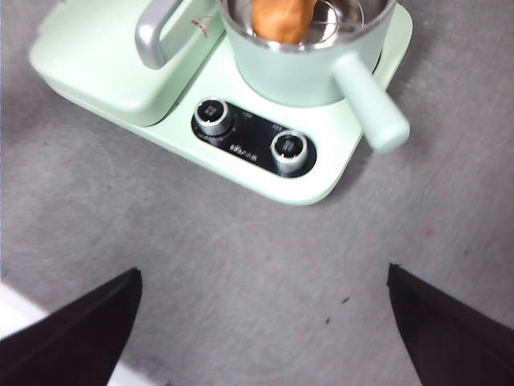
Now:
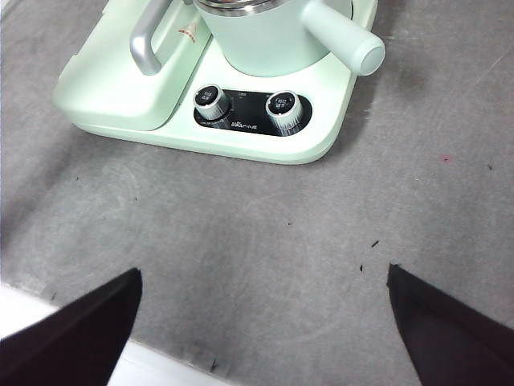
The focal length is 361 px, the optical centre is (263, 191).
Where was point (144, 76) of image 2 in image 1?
[144, 66]
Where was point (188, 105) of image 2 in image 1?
[187, 108]
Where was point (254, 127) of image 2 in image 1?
[254, 157]
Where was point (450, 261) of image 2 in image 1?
hidden
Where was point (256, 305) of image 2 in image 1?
[219, 334]
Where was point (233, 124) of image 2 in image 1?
[232, 146]
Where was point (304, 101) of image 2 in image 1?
[311, 146]
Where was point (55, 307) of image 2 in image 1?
[6, 286]
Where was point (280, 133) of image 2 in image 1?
[279, 173]
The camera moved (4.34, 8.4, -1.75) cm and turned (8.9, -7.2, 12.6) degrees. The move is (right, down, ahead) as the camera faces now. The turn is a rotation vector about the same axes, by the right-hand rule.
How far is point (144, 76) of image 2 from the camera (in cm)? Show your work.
In image 1: (144, 66)
Lens distortion: small
Without the rotation = (144, 66) rotated by (-8.9, 7.2, -12.6) degrees = (179, 151)
Disparity in y = 151 - 76 = 75 px
Pixels from centre = 151 - 191 = -40 px
Depth = (focal length * move down - pixels from centre * move ahead) / disparity = (361 * 8.4 - (-40) * (-1.75)) / 75 = (3032.4 - 70) / 75 = 2962.4 / 75 = 39.5 cm
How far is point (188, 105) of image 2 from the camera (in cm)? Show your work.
In image 1: (187, 108)
Lens distortion: small
Without the rotation = (187, 108) rotated by (-8.9, 7.2, -12.6) degrees = (225, 179)
Disparity in y = 179 - 105 = 74 px
Pixels from centre = 179 - 191 = -12 px
Depth = (focal length * move down - pixels from centre * move ahead) / disparity = (361 * 8.4 - (-12) * (-1.75)) / 74 = (3032.4 - 21) / 74 = 3011.4 / 74 = 40.7 cm
